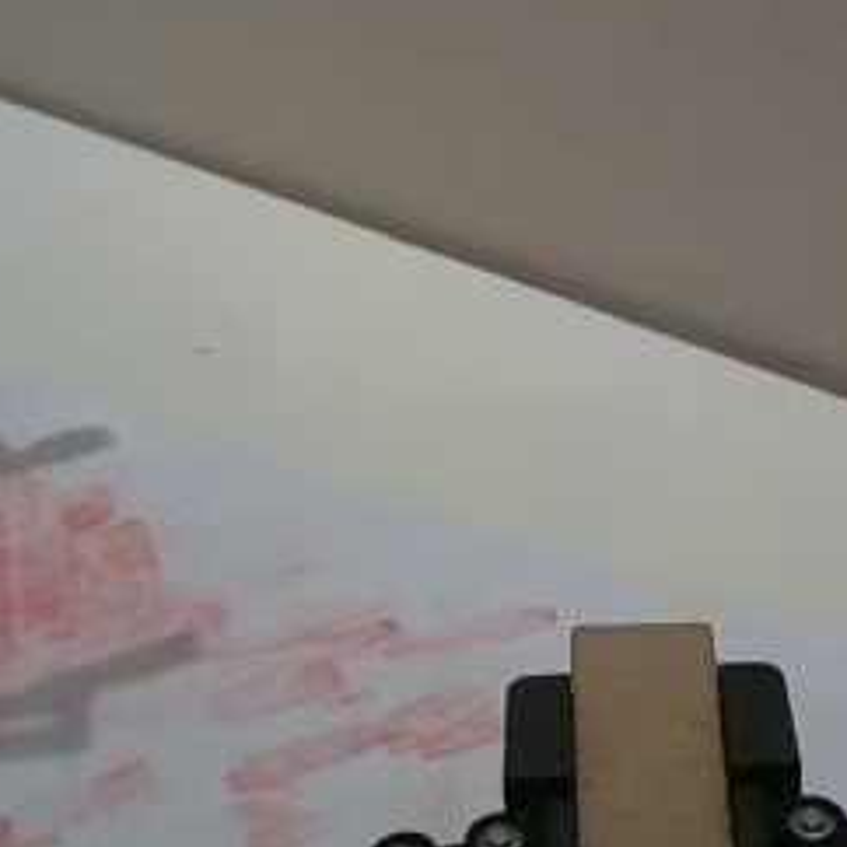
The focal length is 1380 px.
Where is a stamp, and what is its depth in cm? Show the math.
Pixel: (649, 810)
Endpoints: (580, 813), (730, 804)
Span in pixels = sqrt((730 - 580)^2 + (813 - 804)^2) = 150 px
Actual span ≈ 1.6 cm
Distance from the camera = focal length * actual span / span in pixels = 1380 * 1.6 / 150 = 14.7 cm
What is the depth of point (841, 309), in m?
0.420
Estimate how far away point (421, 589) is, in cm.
34.4
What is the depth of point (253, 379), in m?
0.411
